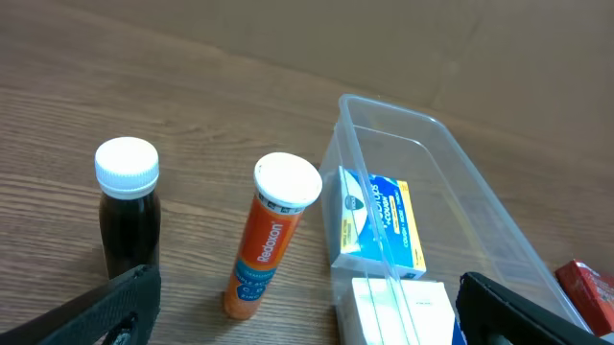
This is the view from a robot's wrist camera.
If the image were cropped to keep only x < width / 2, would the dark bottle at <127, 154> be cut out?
no
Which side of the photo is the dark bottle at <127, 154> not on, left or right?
right
